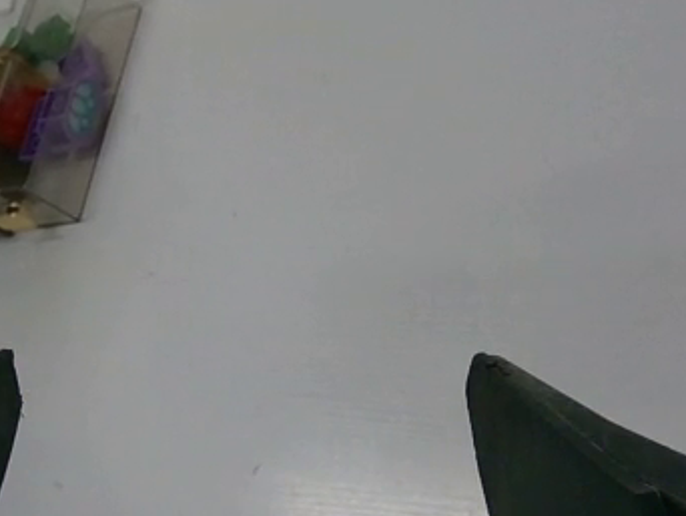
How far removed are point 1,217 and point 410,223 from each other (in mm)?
349

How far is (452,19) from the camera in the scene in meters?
0.518

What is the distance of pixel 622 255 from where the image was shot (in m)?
0.401

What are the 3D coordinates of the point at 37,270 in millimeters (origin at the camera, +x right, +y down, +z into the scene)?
(-252, 10, 627)

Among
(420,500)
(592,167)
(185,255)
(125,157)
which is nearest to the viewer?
(420,500)

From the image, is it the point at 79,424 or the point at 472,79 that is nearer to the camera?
the point at 472,79

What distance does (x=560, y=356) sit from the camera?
394 millimetres

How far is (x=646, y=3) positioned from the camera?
0.454 meters

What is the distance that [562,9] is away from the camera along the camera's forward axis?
47.9cm

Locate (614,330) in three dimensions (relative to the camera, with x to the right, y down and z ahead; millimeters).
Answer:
(129, 35, 387)

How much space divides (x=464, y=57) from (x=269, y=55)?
162 mm

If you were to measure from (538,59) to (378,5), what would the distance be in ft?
0.449

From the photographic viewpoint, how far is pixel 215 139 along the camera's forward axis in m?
0.583

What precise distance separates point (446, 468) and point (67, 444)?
0.279m

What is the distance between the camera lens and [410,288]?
45.1 cm

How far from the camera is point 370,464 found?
1.376 ft

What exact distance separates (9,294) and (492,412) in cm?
58.3

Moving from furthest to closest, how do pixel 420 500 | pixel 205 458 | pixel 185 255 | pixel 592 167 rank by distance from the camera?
pixel 185 255, pixel 205 458, pixel 592 167, pixel 420 500

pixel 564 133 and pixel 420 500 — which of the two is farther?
pixel 564 133

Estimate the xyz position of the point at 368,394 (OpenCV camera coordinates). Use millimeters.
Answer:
(13, 75, 437)

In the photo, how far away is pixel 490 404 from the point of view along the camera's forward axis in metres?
0.137

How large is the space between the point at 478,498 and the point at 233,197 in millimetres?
269

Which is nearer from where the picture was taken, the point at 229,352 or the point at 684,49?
the point at 684,49
